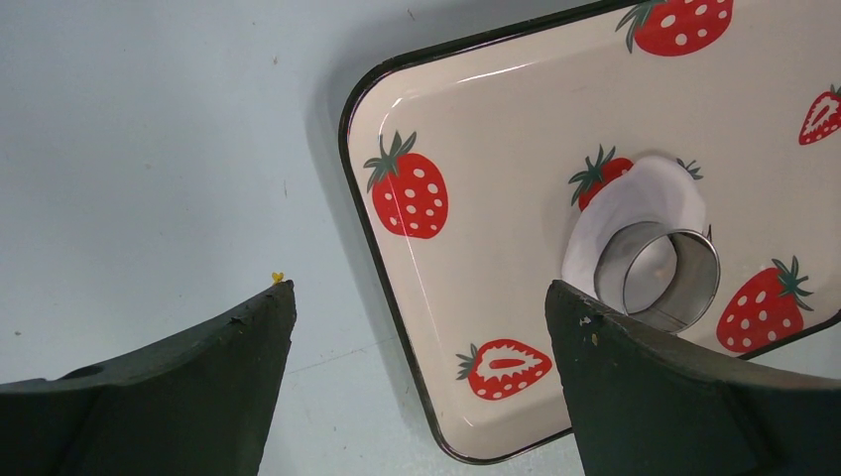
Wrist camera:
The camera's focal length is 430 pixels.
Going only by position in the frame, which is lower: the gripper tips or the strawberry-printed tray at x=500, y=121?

the gripper tips

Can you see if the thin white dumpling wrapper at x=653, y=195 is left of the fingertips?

no

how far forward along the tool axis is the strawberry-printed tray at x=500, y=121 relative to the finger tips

0.132 m

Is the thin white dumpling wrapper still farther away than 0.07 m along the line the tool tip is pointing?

yes

